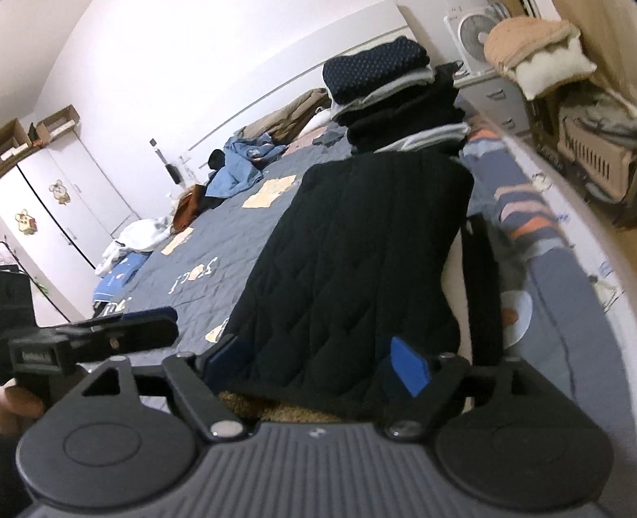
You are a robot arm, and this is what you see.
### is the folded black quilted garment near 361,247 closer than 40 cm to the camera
yes

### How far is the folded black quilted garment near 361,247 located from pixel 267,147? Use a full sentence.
In the real scene, the folded black quilted garment near 361,247 and pixel 267,147 are separated by 134.3 cm, point to point.

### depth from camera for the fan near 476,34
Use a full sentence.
The range from the camera to the fan near 476,34 is 99.6 cm.

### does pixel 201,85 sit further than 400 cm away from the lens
no

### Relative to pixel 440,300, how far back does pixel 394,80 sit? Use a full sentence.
The additional distance from the camera to pixel 394,80, beyond pixel 440,300, is 34.6 cm.

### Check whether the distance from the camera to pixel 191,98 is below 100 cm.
no

